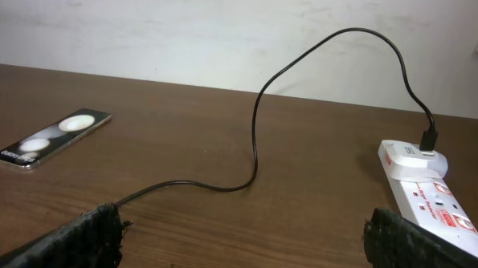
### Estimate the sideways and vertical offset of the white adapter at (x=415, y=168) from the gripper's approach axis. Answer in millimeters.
Shift 210 mm right and 115 mm down.

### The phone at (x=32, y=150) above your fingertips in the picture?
Yes.

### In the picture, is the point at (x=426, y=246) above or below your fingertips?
In the picture, the point at (x=426, y=246) is below the fingertips.

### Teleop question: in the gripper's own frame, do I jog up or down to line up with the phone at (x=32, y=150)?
Move down.

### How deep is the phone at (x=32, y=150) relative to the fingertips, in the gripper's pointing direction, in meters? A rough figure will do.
I'd say 0.26 m.

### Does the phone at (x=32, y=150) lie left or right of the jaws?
Going by the photo, left.

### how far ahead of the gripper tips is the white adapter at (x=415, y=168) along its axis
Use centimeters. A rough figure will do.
Still 20 cm.

